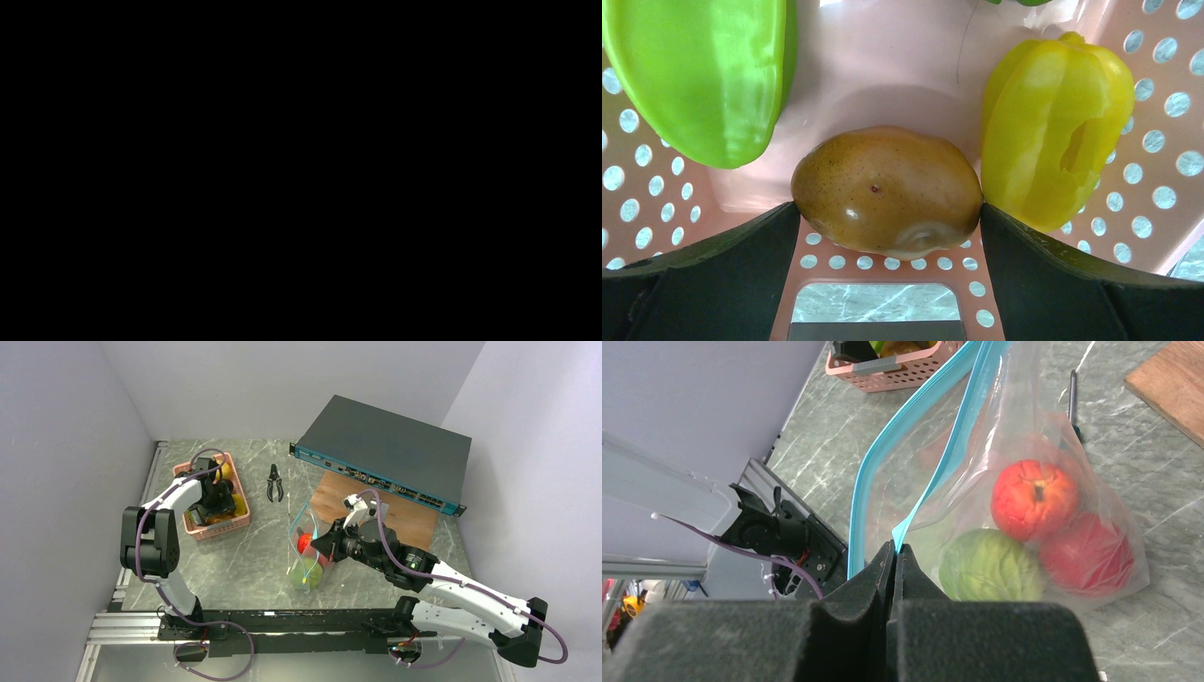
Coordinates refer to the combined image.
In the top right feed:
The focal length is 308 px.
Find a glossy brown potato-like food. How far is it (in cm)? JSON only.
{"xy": [886, 191], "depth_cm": 12.3}
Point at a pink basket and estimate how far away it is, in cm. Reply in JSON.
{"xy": [886, 78], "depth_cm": 14.6}
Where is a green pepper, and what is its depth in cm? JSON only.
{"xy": [702, 71], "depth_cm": 9.7}
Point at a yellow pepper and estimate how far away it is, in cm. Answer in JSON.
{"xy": [1049, 128], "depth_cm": 11.2}
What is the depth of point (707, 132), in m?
0.109
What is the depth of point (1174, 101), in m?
0.108
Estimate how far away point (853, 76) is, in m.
0.144
